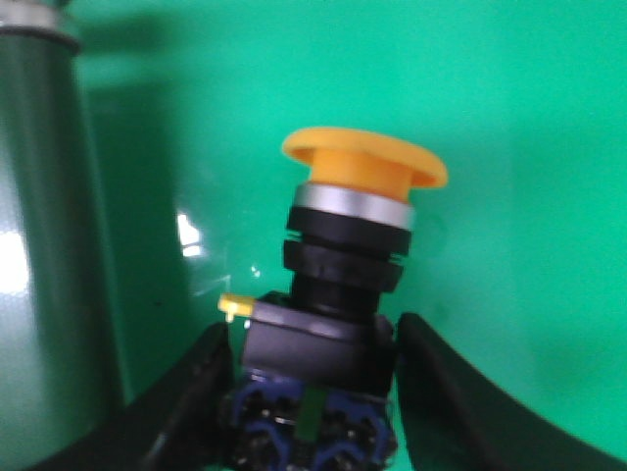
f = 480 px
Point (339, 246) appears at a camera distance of 10.2 centimeters.
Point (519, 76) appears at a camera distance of 18.0 centimeters.
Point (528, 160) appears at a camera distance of 18.1 centimeters.
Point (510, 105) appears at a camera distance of 18.0 centimeters.
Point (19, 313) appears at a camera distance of 9.9 centimeters.
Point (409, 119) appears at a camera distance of 17.5 centimeters.
